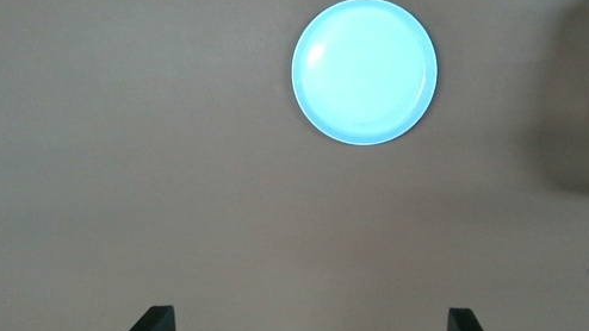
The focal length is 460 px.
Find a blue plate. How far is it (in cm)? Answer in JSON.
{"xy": [364, 66], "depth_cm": 60.0}
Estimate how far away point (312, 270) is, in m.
0.663
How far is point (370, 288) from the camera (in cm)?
66.3
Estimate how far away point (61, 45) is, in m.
0.628
